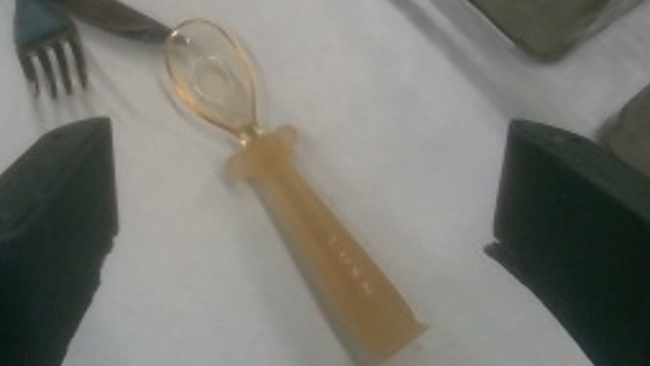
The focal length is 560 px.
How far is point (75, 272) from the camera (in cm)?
8.1
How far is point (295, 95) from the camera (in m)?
0.206
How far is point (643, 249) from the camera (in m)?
0.069
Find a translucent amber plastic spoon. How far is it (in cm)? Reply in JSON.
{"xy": [369, 316], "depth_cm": 16.6}
